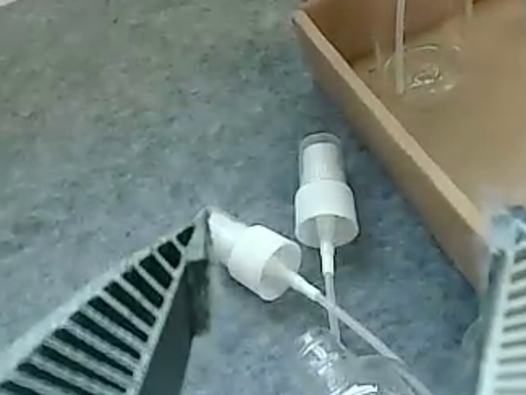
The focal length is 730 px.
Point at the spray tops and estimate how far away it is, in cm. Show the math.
Location: (256, 256)
Edge pixels: (236, 278), (262, 226)
Size in pixels = sqrt((262 - 236)^2 + (278 - 226)^2) = 58 px
Real size: about 2.1 cm
Depth = focal length * real size / size in pixels = 730 * 2.1 / 58 = 26.4 cm
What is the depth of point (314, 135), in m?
0.317
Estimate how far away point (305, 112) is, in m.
0.328
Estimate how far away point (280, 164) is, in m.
0.311
